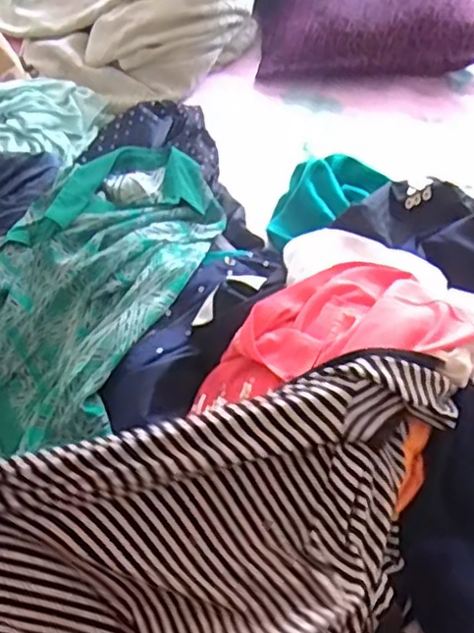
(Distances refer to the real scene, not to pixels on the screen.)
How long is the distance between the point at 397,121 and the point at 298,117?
167 mm

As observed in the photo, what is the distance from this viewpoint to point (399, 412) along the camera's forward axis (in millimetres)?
615

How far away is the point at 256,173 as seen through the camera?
1020 millimetres

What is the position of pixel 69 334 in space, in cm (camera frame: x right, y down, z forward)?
(-18.8, 2.0, 72.4)

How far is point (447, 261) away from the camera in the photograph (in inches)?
35.09

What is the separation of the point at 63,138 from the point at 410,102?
23.28 inches

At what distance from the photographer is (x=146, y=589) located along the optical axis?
56.6cm

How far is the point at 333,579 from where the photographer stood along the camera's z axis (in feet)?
1.782

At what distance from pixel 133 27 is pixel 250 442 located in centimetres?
79.1

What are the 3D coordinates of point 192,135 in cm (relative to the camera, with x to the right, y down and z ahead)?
(-6.7, -27.4, 97.9)

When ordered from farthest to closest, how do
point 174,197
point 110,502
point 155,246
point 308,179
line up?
1. point 308,179
2. point 174,197
3. point 155,246
4. point 110,502

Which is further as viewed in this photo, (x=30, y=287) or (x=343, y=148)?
(x=343, y=148)

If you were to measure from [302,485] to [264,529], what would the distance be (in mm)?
51

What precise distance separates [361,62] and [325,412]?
75.5cm

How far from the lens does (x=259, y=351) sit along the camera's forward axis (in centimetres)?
67.4

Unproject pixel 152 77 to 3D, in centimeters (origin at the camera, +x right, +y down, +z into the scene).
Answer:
(-14.3, -40.7, 109.3)

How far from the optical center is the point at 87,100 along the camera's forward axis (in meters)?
1.052

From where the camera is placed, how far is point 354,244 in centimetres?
80.9

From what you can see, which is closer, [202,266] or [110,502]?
[110,502]

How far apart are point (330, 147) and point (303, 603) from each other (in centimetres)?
73.1

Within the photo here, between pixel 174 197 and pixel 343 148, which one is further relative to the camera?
pixel 343 148

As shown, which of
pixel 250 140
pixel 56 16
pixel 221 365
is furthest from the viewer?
pixel 56 16

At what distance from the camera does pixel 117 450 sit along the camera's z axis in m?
0.545
